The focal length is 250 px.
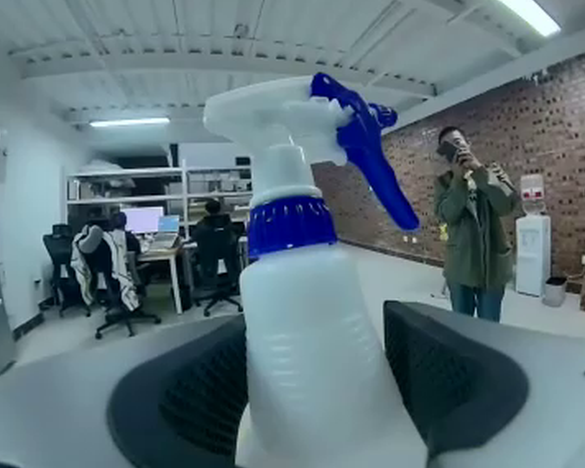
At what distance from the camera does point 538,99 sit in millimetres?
1690

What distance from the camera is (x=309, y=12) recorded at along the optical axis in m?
1.629

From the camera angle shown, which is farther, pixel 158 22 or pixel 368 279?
pixel 368 279

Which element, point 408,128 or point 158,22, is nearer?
point 158,22

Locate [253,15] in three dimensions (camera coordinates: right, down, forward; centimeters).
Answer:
(-38.7, -186.1, 164.6)

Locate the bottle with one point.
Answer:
(306, 362)

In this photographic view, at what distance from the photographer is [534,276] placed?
6.446 ft

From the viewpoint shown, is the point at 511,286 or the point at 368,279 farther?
the point at 368,279

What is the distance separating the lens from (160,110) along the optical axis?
3382mm

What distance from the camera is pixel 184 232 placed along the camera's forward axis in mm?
3653

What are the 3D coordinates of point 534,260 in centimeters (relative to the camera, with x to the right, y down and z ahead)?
(250.6, 39.6, 195.3)

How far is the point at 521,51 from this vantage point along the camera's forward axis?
164.8cm

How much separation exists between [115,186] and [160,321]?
2.867 metres

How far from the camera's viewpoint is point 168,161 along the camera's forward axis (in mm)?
4684

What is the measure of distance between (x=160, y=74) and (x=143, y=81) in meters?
0.287

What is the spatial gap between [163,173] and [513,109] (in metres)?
4.921

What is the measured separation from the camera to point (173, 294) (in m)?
3.032

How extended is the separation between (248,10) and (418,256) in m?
4.249
